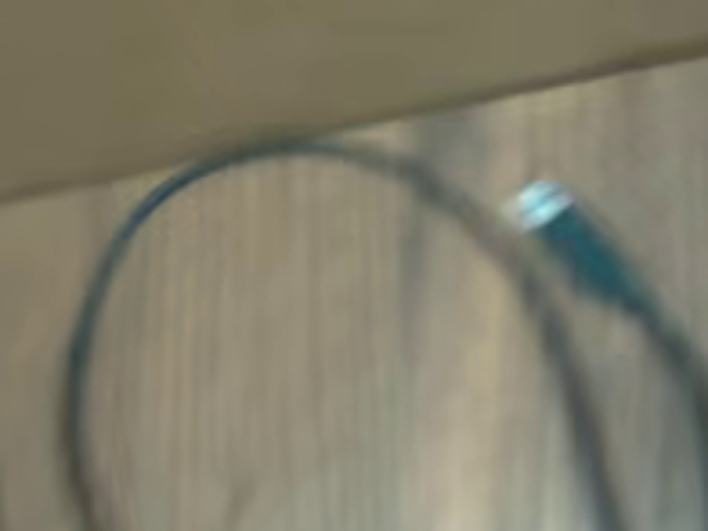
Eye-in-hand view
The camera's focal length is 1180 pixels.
Which is closer: point <706, 413>, point <175, 189>?
point <706, 413>
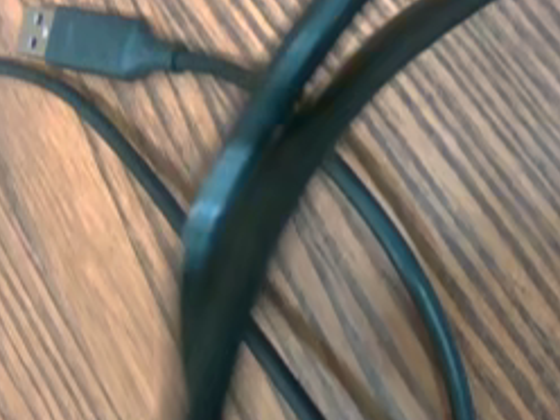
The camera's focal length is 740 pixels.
Which is closer: point <380, 177>, point <127, 89>?
point <380, 177>
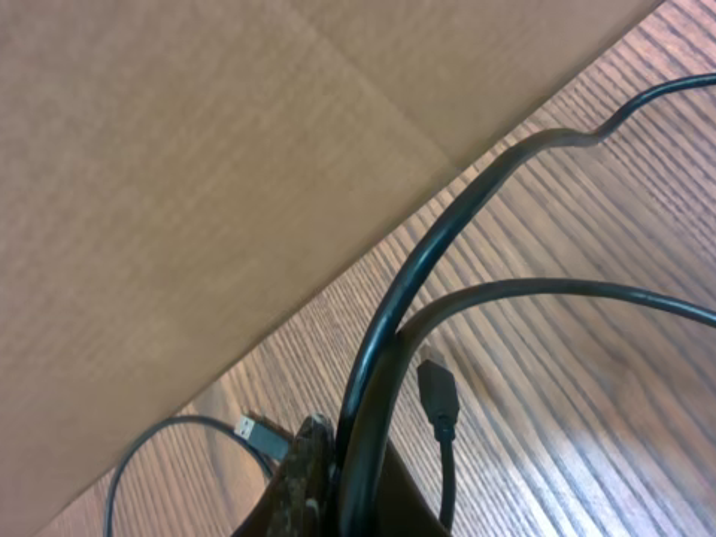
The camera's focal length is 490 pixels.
Which is closer: point <309, 260>, point <21, 196>?
point <21, 196>
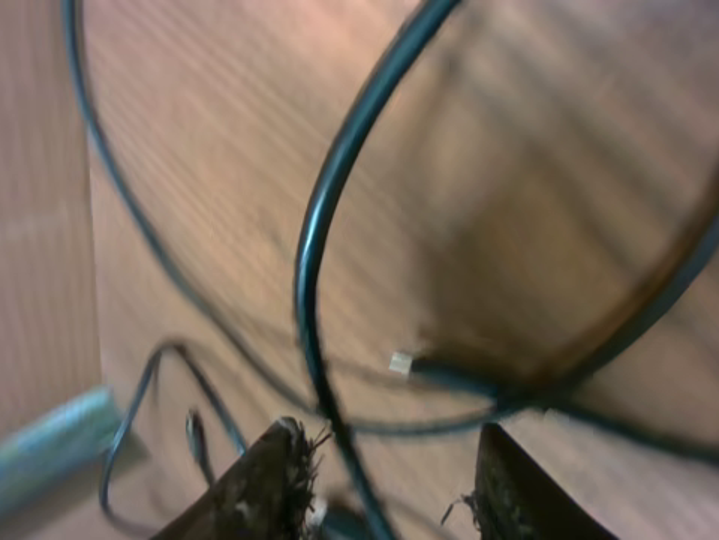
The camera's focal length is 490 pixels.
Which is closer: point <575, 308>, point <378, 159>?
point <575, 308>
